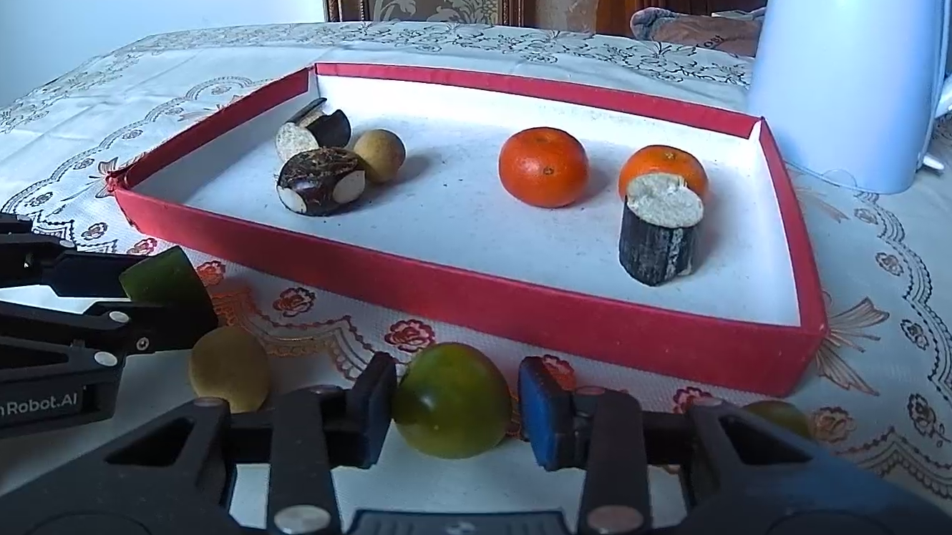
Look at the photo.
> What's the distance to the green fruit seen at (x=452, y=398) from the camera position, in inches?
Close to 4.9 in.
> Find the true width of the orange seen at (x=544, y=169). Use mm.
43 mm wide.
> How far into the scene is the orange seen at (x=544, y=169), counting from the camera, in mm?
That's 242 mm.
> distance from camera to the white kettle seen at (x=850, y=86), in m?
Maybe 0.263 m.
